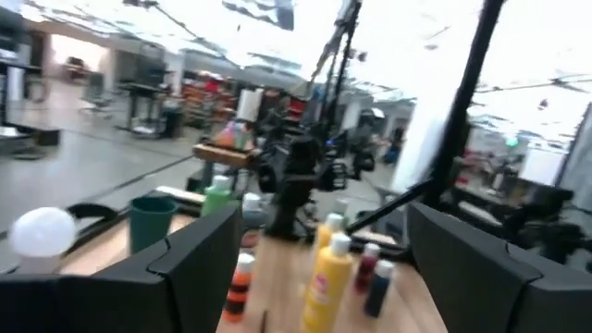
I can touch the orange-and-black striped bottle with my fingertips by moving 10 centimetres left, 29 centimetres down and 24 centimetres forward.
